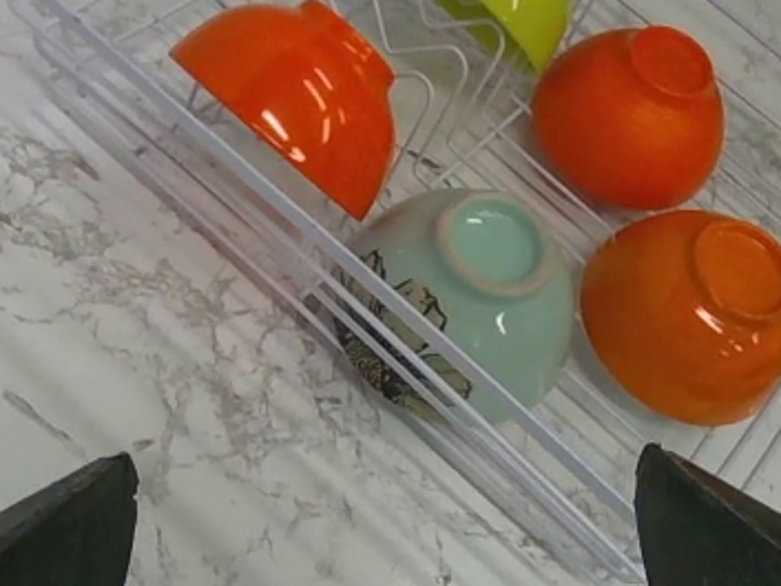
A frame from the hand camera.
Taken left-right from the claw, the pale mint bowl at (470, 286) is located 34 mm right.
Ignoring sideways offset, the pale mint bowl at (470, 286) is ahead of the fingertips along the approach axis by 173 mm.
